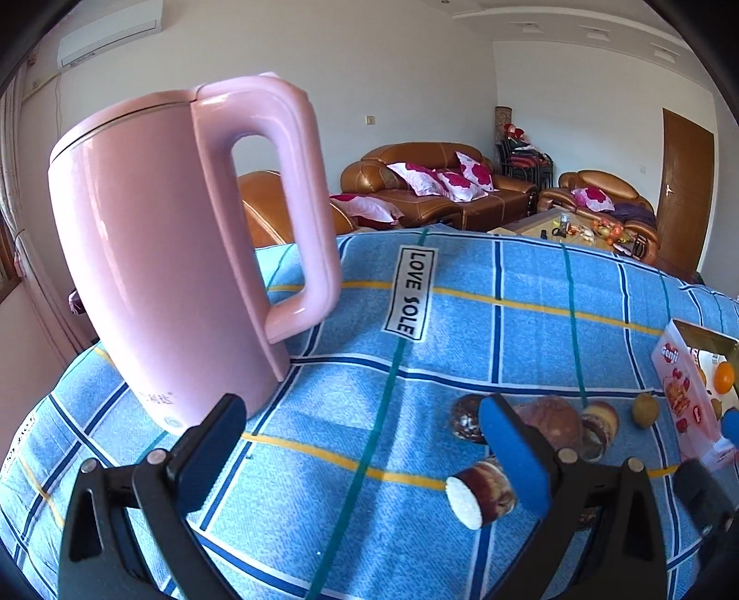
Q: What depth does the camera see the tall pink kettle near <171, 259> at? Use centimeters. Just the number.
A: 12
Q: Distance from camera to the blue checked tablecloth near <462, 333> minus distance to point <142, 163>: what is it? Use centimeters. Just the number.
A: 13
Q: What's the depth of point <492, 189> in this frame? Use centimeters. Just the number.
A: 249
Q: How far from the blue checked tablecloth near <462, 333> is the tall pink kettle near <171, 259>? Use centimeters. Just the number.
A: 21
Q: Work out how far point <495, 398> is from the camera's viewpoint. Use centimeters. Just the number.
A: 10
Q: Could you check which is nearer to the camera, point <581, 302> or point <483, 495>?
A: point <483, 495>
Q: I want the one farther from the camera, point <166, 286> or point <395, 97>.
A: point <395, 97>
Q: Distance, point <483, 495> to point <495, 398>? Use centimeters. Just the number.
A: 4
